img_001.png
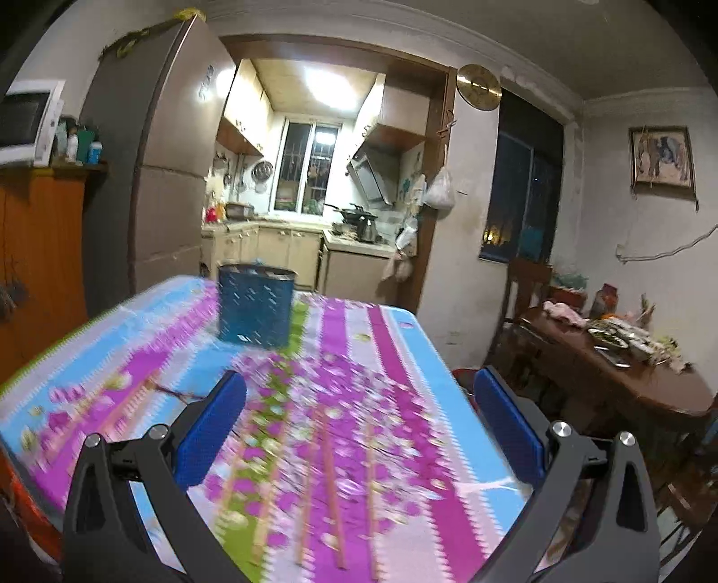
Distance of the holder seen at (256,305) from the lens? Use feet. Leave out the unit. 1.5
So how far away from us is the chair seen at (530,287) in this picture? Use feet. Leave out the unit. 5.9
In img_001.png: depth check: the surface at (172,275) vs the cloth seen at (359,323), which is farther surface at (172,275)
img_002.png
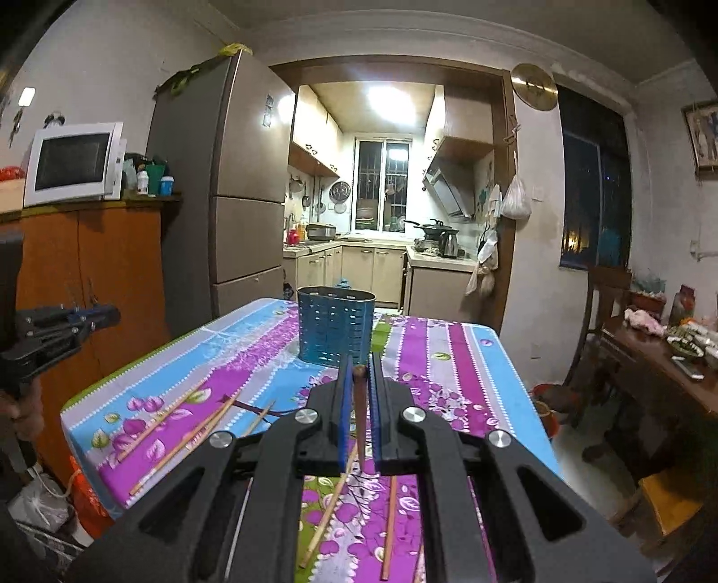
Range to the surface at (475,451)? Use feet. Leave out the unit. 0.2
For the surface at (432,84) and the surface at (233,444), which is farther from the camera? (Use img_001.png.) surface at (432,84)
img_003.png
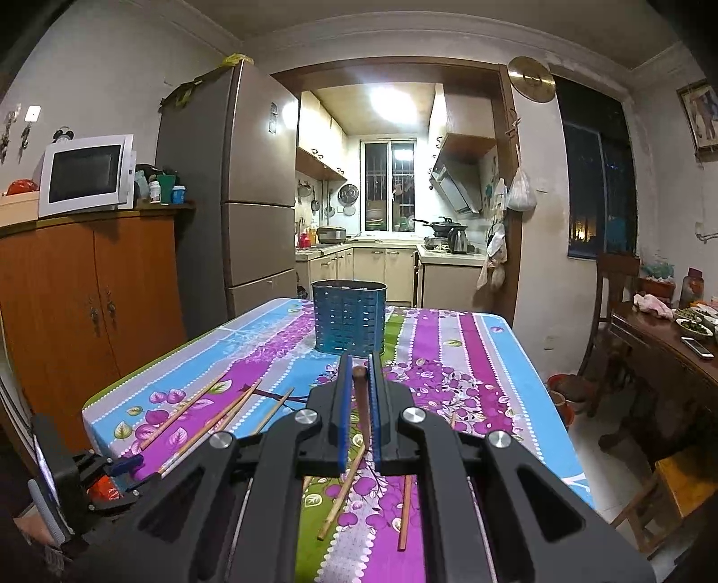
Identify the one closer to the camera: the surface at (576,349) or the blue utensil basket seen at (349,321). blue utensil basket seen at (349,321)
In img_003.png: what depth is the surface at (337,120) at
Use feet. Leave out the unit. 9.5
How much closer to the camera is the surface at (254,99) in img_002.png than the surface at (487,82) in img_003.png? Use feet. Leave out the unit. 1.3
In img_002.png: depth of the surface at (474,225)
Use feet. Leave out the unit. 7.5
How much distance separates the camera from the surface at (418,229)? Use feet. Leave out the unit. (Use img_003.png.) 12.2
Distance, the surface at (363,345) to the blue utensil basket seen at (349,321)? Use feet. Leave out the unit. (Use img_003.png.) 0.2
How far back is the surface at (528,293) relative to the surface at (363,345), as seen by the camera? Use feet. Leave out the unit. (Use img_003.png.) 3.0
